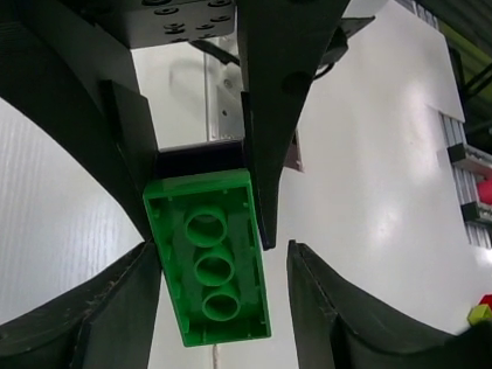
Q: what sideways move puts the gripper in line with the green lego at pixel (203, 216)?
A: 6 mm left.
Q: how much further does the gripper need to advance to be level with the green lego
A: 7 mm.
